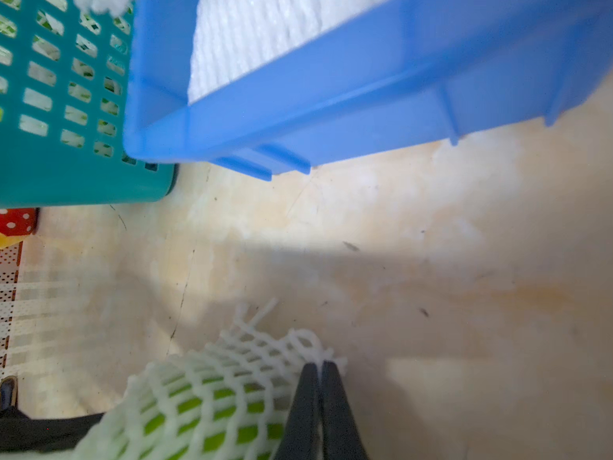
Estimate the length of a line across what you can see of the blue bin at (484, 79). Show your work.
Actual size ≈ 13.5 cm
Opposite edges: (128, 90), (594, 90)
Size in pixels = 594 - 128 = 466 px
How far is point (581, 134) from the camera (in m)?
0.071
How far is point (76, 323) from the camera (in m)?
0.267
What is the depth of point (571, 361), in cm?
6.8
